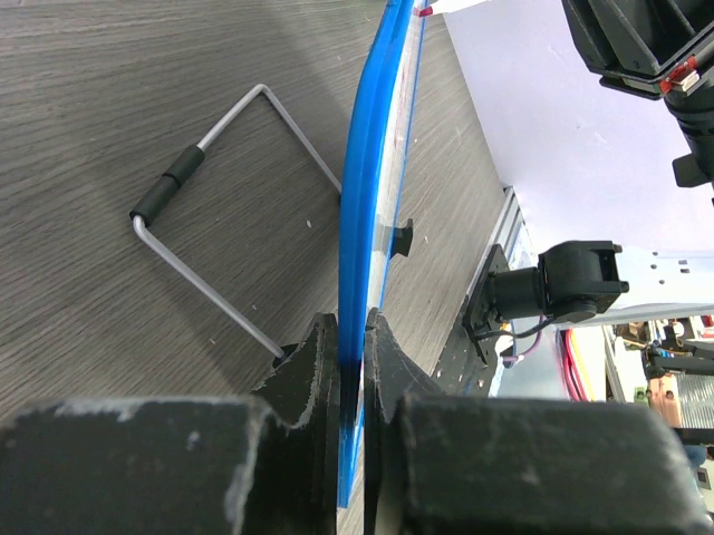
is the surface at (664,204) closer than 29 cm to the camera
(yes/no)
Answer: No
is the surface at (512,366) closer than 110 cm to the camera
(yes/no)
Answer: Yes
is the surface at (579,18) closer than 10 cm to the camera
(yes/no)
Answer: No
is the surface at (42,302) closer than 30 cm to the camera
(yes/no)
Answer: Yes
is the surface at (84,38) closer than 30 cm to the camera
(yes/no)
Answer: Yes
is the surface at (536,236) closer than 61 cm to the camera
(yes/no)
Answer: No
